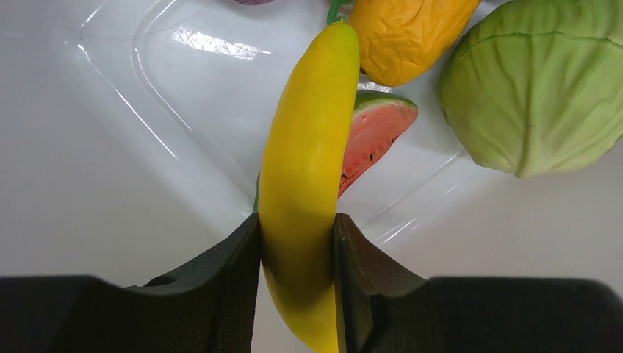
<question>The yellow banana seen at <305, 169> and the surface at <517, 170>: which one is nearer to the camera?</question>
<answer>The yellow banana seen at <305, 169></answer>
<question>Report the depth value at the watermelon slice seen at <371, 137>.</question>
<answer>~7.8 inches</answer>
<question>farther from camera: the white tub seen at <111, 148> or the orange fruit seen at <408, 33>?</question>
<answer>The white tub</answer>
<question>Report the point-to-point distance between the watermelon slice seen at <371, 137> and the white tub seen at <111, 148>.</question>
<answer>~6.7 inches</answer>
<question>Depth to the surface at <438, 247>, please.</question>
<answer>~10.6 inches</answer>
<question>Measure the surface at <137, 79> to the surface at <102, 86>, straight line.</question>
<answer>~0.8 inches</answer>
<question>distance from the green cabbage seen at <535, 81> to the orange fruit seen at <408, 33>?</question>
<answer>~2.6 inches</answer>
<question>Which one's nearer, the surface at <137, 79> or the green cabbage seen at <535, 81>?</question>
<answer>The green cabbage seen at <535, 81></answer>
